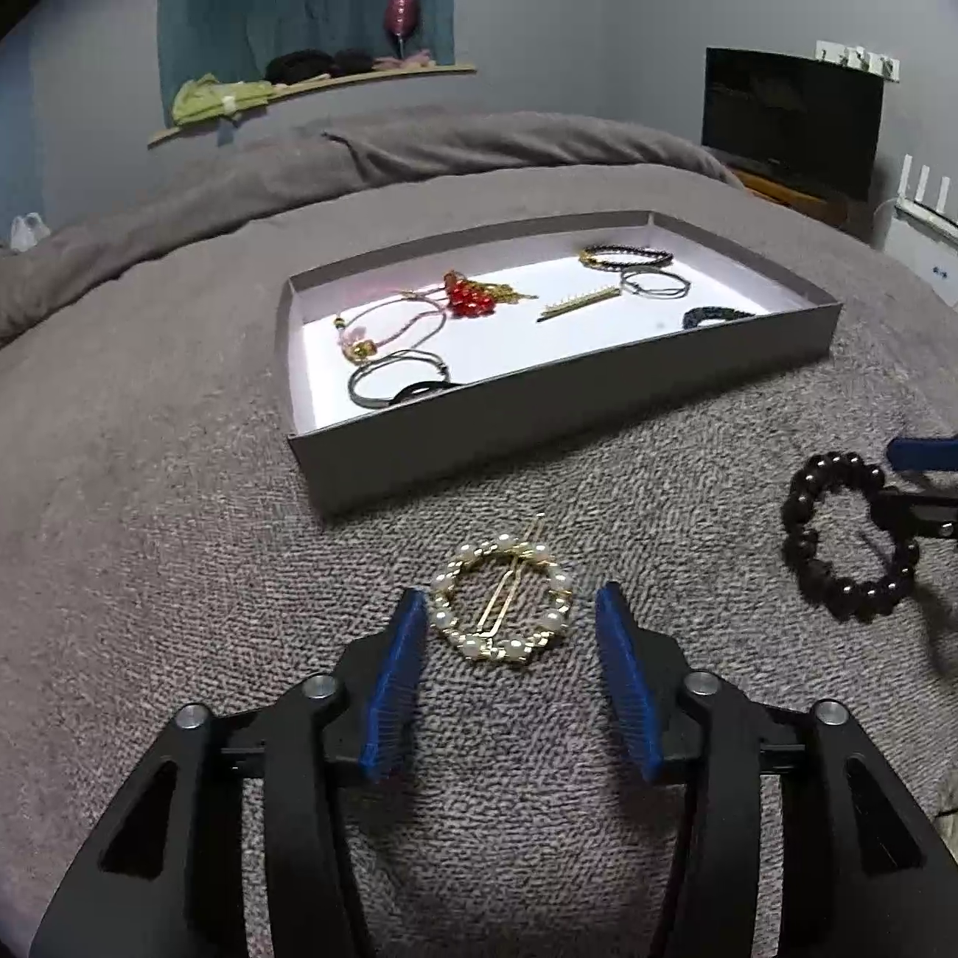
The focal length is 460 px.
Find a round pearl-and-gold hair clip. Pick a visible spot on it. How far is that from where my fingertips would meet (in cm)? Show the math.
Where the fingertips would meet: at (512, 605), depth: about 13.1 cm
Round pearl-and-gold hair clip: at (477, 643), depth: about 11.7 cm
Ahead = object depth - fingertip depth = 11.7 - 13.1 = -1.4 cm
Right of the fingertips: about -0.9 cm
Down from the fingertips: about 0.7 cm
Distance = sqrt(ahead^2 + right^2 + down^2) = sqrt((-1.4)^2 + (-0.9)^2 + 0.7^2) = 1.8 cm
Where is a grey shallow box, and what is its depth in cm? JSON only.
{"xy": [355, 457], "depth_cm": 13.4}
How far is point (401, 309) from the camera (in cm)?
26.2
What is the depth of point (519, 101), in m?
1.734
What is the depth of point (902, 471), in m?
0.173
